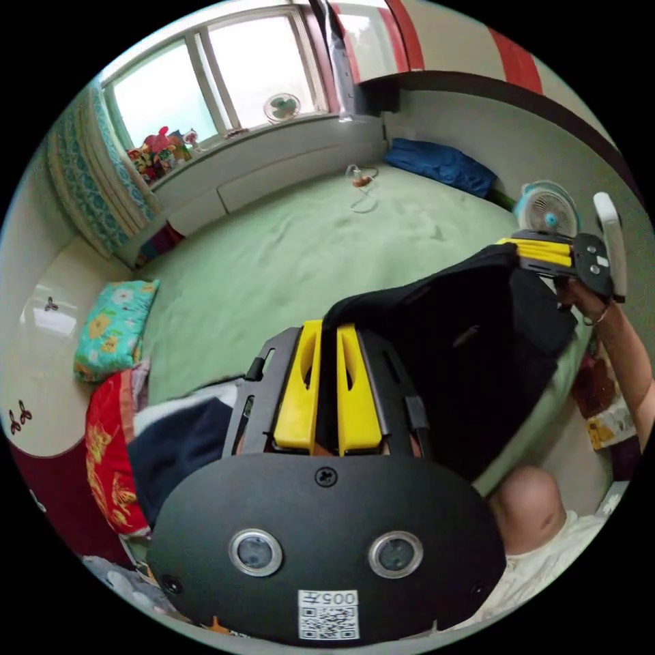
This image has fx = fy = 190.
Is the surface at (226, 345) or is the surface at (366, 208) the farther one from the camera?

The surface at (366, 208)

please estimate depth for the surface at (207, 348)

~45.4 cm

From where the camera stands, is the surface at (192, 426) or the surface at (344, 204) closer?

The surface at (192, 426)

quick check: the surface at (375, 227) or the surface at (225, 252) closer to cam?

The surface at (375, 227)

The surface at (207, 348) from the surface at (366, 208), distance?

~77.0 cm

